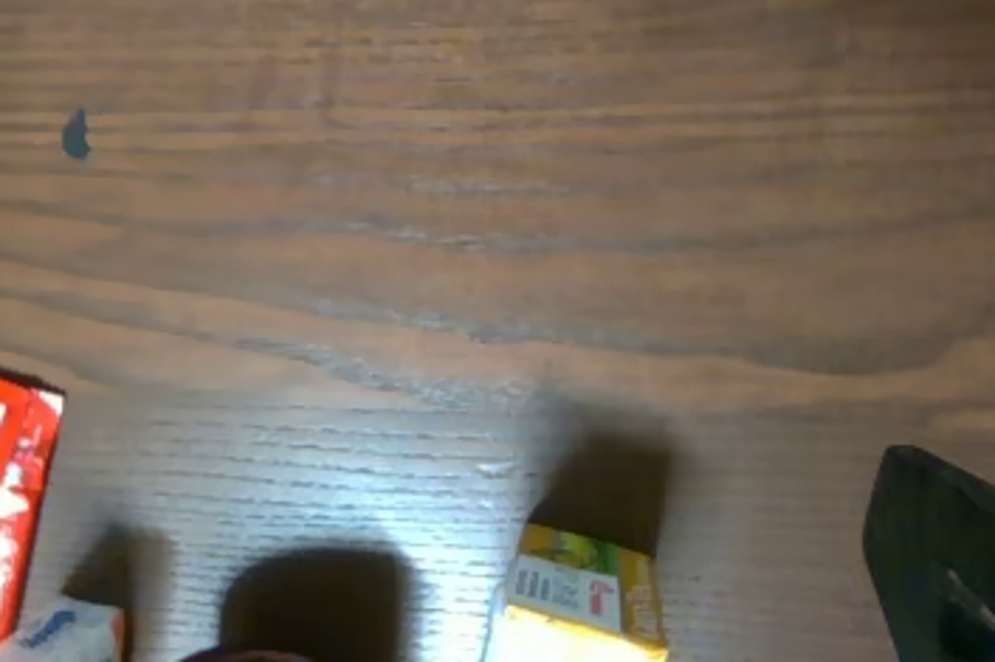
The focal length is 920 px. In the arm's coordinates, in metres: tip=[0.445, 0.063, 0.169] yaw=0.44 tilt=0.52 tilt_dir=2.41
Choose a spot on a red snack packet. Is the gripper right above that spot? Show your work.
Red snack packet: pixel (9, 409)
Going straight down, the gripper lands at: (518, 354)
Gap right in the image ≈ -0.165 m
Gap up in the image ≈ -0.024 m
Image right, in the arm's axes = (cos(yaw), sin(yaw)) = (cos(0.44), sin(0.44)) = (0.905, 0.426)
Image up, in the arm's axes = (-sin(yaw), cos(yaw)) = (-0.426, 0.905)
Move = gap right × image right + gap up × image up = -0.165 × (0.905, 0.426) + (-0.024) × (-0.426, 0.905) = (-0.139, -0.092) m
New position = tip + move = (0.445, 0.063) + (-0.139, -0.092) = (0.306, -0.029) m
Length of the move = √((-0.139)² + (-0.092)²) = 0.167 m
Lined up (within 0.02 m)? 0.167 ≥ 0.02, so no
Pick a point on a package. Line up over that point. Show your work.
Package: pixel (579, 652)
Going straight down, the gripper lands at: (518, 354)
Gap right in the image ≈ 0.018 m
Gap up in the image ≈ -0.062 m
Image right, in the arm's axes = (cos(yaw), sin(yaw)) = (cos(0.44), sin(0.44)) = (0.905, 0.426)
Image up, in the arm's axes = (-sin(yaw), cos(yaw)) = (-0.426, 0.905)
Move = gap right × image right + gap up × image up = 0.018 × (0.905, 0.426) + (-0.062) × (-0.426, 0.905) = (0.043, -0.048) m
New position = tip + move = (0.445, 0.063) + (0.043, -0.048) = (0.488, 0.015) m
Length of the move = √(0.043² + (-0.048)²) = 0.064 m
Lined up before the move (within 0.02 m)? 0.064 ≥ 0.02, so no
